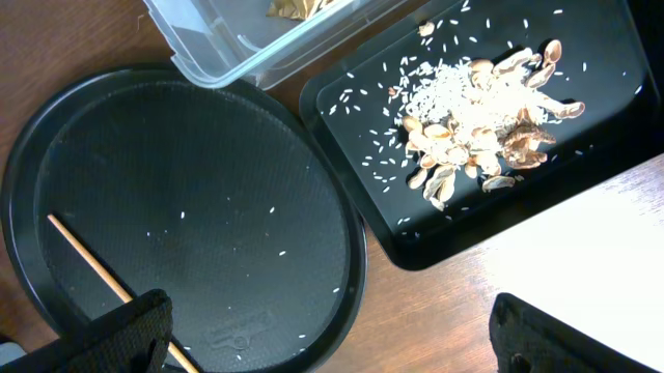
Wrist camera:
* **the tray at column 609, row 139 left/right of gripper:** right
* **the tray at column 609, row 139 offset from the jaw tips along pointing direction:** 0.21 m
